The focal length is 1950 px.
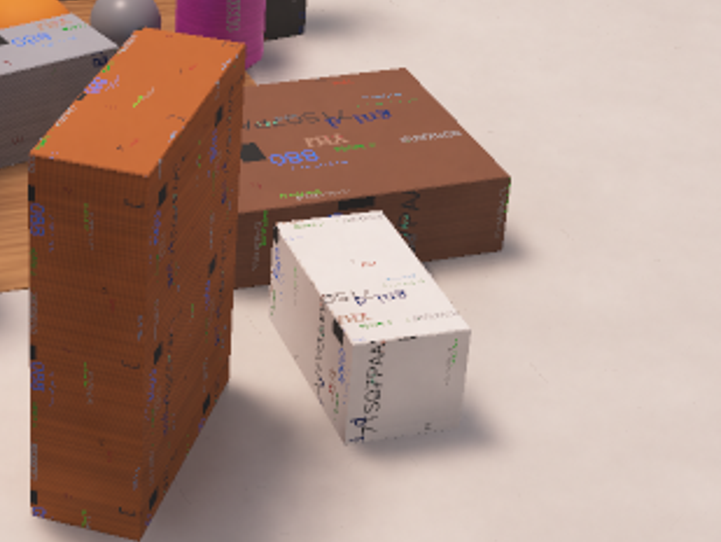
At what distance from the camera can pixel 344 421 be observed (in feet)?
3.638

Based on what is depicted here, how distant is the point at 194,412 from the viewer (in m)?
1.090

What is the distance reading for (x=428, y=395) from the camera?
1.116 metres

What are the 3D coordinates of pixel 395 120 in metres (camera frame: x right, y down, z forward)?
(0.024, -0.102, 1.339)

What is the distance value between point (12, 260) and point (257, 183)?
6.57 inches

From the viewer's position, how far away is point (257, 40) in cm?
151.2

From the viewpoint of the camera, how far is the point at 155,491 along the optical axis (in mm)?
1036

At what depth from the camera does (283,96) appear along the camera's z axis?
53.47 inches

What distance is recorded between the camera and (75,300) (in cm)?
95.8

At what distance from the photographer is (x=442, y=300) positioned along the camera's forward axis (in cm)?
112.5

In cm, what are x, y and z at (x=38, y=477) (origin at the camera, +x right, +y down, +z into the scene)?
(-16.9, 10.9, 102.0)

